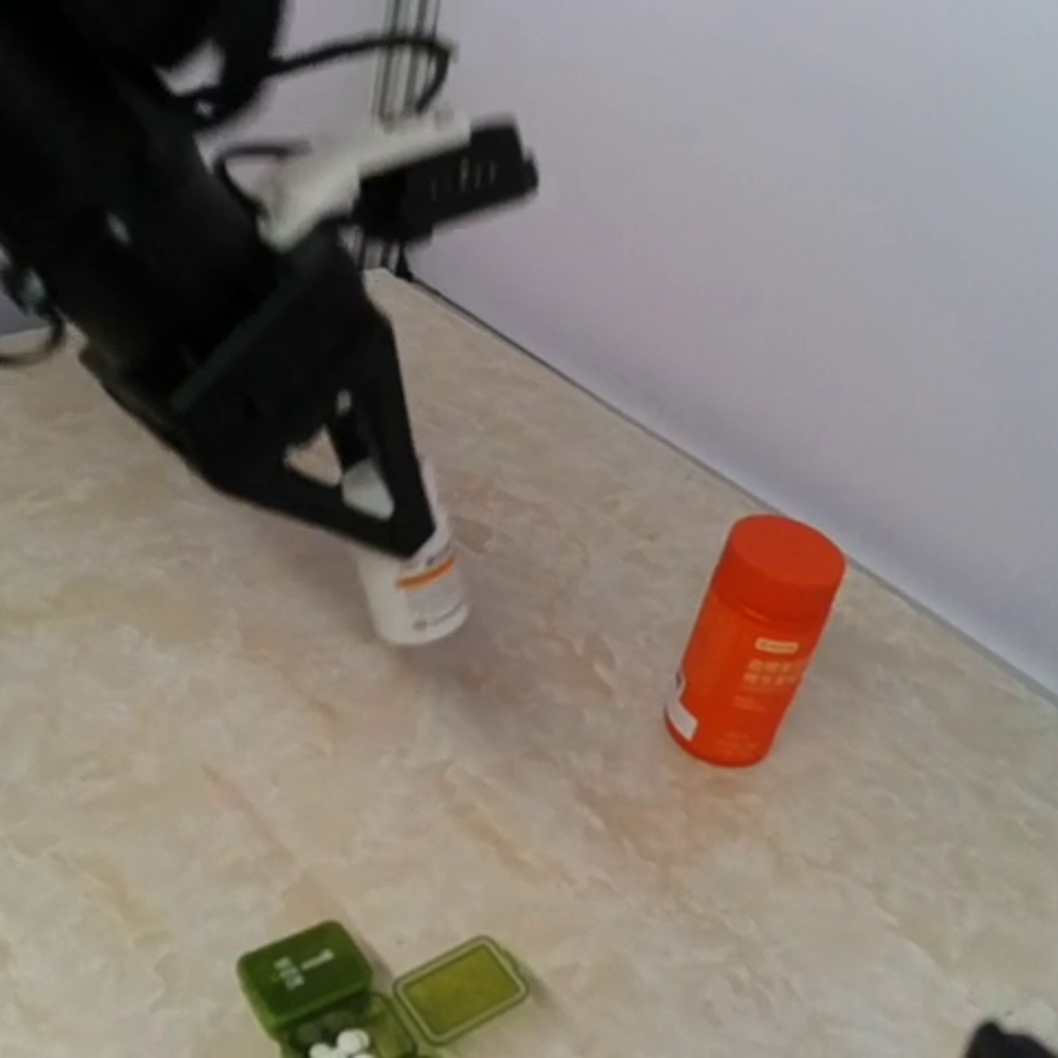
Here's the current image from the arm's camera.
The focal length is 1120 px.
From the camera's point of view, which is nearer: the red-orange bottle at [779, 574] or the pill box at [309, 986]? The pill box
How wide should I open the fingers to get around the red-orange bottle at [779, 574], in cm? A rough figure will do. 5 cm
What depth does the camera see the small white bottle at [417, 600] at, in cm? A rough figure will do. 37 cm
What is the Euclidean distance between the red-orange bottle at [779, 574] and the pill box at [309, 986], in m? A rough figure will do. 0.24 m
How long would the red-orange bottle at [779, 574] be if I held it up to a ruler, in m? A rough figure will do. 0.12 m
